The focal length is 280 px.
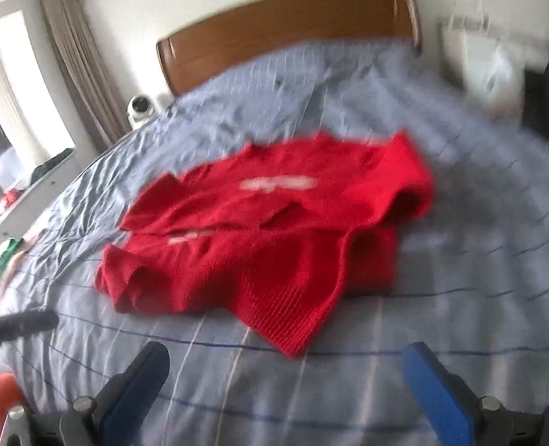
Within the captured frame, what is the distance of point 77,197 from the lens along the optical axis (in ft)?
2.324

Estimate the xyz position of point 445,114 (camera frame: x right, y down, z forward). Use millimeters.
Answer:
(311, -215, 415)

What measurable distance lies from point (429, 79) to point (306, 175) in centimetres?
75.4

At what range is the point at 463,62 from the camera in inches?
41.58

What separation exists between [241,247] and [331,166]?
20.1 centimetres

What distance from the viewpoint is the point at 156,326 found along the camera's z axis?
22.9 centimetres

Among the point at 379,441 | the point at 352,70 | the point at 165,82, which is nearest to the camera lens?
the point at 379,441

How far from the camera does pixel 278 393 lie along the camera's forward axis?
0.157 metres

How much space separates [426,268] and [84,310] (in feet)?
1.259

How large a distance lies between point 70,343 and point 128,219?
0.673 ft

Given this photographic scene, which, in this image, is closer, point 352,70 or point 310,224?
point 310,224

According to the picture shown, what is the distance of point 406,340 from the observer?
0.515 feet

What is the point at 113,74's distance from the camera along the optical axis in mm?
1955

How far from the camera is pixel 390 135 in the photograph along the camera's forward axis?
16.10 inches

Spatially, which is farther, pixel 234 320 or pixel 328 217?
pixel 328 217

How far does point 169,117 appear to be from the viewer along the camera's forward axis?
123.0 centimetres

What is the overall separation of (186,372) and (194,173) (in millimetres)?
368

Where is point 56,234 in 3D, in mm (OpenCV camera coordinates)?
(-561, 5, 549)

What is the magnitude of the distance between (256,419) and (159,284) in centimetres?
15.5

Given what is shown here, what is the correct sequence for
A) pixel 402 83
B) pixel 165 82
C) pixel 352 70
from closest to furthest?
1. pixel 402 83
2. pixel 352 70
3. pixel 165 82

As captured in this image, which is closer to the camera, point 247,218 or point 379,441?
point 379,441

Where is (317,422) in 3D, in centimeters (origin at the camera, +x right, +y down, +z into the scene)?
(2.6, 12.2, 13.6)

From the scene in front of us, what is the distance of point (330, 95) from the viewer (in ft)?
2.404
